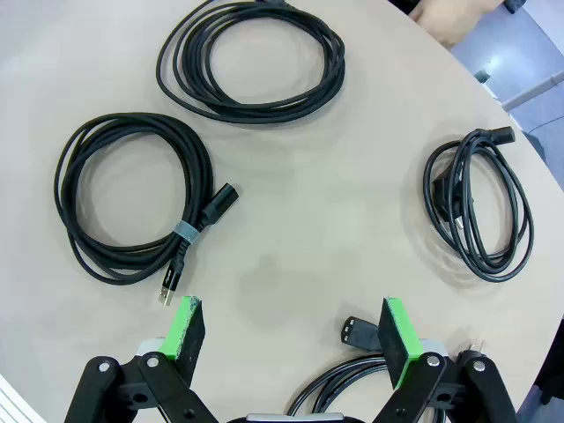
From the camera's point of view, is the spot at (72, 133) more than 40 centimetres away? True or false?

false

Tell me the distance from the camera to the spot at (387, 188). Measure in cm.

28

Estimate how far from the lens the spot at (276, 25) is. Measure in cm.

28

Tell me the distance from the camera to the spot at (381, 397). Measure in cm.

25

